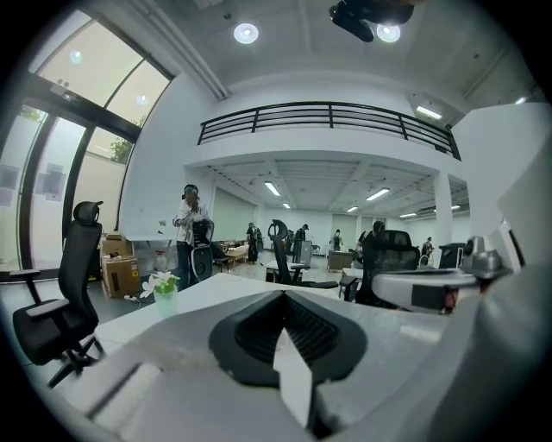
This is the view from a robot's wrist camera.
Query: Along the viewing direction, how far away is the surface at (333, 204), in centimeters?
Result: 448 centimeters
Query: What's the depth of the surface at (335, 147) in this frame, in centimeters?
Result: 173 centimeters
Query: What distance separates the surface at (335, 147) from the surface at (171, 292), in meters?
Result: 2.30 meters
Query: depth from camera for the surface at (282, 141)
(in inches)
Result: 76 inches
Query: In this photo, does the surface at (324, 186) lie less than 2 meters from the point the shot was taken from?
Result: No
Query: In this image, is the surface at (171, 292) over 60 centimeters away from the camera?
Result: No
